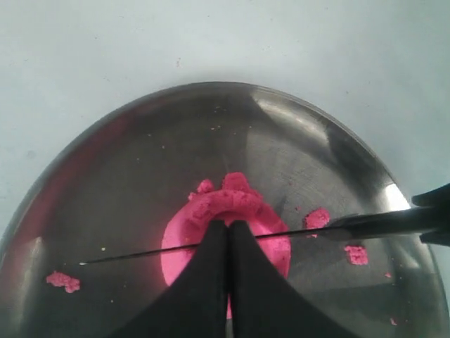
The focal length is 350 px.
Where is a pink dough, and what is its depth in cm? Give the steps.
Position in the image: (58, 279)
Edges: (47, 276), (79, 288)
Apparent size = √((79 − 47)² + (288 − 276)²) = 34 px
Real size ≈ 1.6 cm
Distance = focal length × real size ÷ apparent size = 350 × 1.6 ÷ 34 = 16.5 cm
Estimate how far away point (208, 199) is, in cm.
17.9
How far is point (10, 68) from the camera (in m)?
0.18
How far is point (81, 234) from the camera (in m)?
0.17
